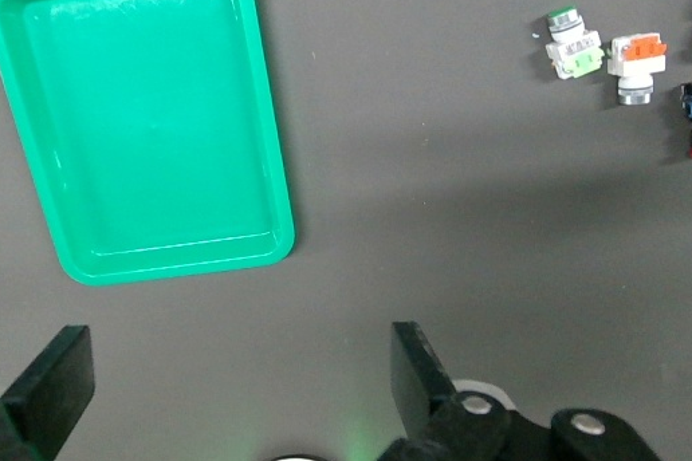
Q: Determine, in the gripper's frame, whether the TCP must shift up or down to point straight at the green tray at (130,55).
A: up
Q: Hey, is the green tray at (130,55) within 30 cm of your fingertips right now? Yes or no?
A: no
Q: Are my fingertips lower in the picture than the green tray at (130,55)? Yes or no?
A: yes
